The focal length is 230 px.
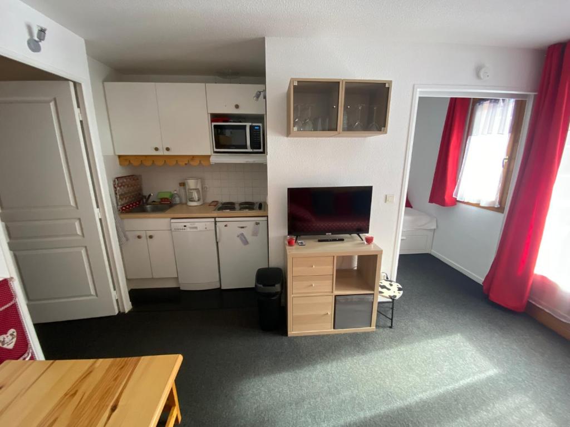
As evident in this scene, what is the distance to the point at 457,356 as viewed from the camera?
1837 mm

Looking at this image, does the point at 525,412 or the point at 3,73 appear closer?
the point at 525,412

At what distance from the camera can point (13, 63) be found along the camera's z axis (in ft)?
5.60

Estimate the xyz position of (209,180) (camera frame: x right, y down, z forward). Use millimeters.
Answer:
(-982, -424, 3025)

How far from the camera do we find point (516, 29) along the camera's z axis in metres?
1.72

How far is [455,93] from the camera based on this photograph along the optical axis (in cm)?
212

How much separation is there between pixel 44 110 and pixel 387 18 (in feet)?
8.79

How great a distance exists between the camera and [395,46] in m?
1.97

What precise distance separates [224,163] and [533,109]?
3152 millimetres

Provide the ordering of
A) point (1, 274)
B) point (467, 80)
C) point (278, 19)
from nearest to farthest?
point (1, 274)
point (278, 19)
point (467, 80)

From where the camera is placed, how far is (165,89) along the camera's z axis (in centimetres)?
246

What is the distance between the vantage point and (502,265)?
2334 millimetres

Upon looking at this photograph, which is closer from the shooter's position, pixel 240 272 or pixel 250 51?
pixel 250 51

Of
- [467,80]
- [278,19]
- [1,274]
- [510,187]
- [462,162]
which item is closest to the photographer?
[1,274]

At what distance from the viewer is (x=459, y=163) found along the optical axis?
3135mm

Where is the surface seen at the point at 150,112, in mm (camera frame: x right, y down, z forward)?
(-1448, -1084, 2494)

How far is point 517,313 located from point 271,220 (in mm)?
2606

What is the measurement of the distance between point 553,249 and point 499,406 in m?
1.51

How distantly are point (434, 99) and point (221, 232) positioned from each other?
11.9 feet

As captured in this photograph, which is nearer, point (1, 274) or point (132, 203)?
point (1, 274)

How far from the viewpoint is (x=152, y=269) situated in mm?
2670

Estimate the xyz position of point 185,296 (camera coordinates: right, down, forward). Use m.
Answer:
(-1.14, 0.95, 2.65)

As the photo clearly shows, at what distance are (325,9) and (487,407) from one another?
276 centimetres
